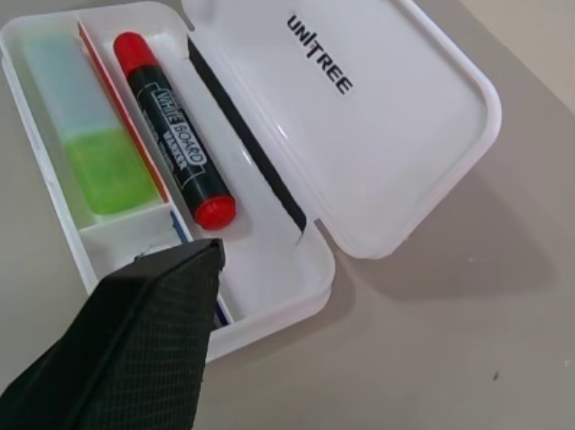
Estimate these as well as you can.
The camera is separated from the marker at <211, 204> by 24 cm.
